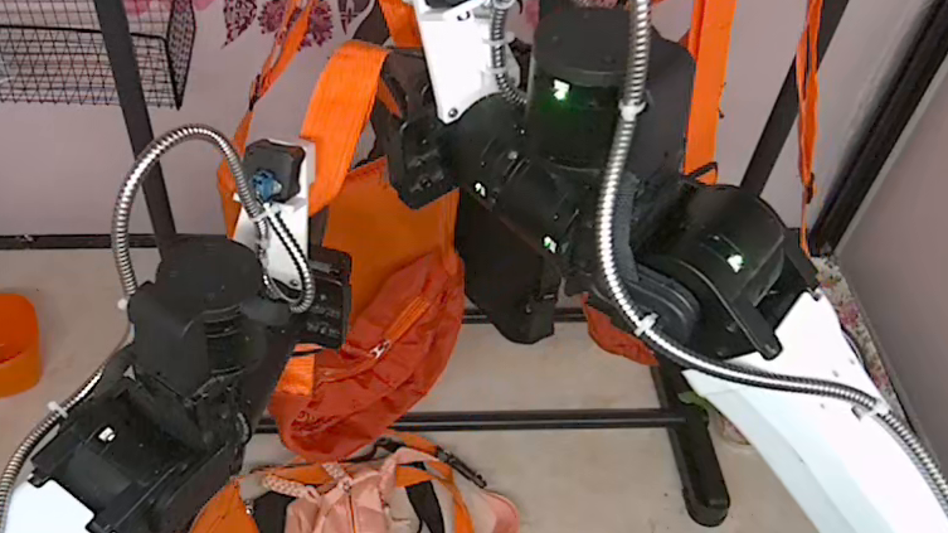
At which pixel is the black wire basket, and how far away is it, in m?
(110, 27), 0.716 m
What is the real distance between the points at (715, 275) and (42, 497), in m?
0.349
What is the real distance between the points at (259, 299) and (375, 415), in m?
0.408
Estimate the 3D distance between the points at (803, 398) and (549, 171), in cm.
15.7
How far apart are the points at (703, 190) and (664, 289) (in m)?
0.074
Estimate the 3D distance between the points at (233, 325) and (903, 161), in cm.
100.9
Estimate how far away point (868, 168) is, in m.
1.157
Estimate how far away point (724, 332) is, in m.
0.412
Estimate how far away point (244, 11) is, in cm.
103.0
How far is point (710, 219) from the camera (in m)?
0.440
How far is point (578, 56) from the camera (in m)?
0.396
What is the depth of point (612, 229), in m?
0.412
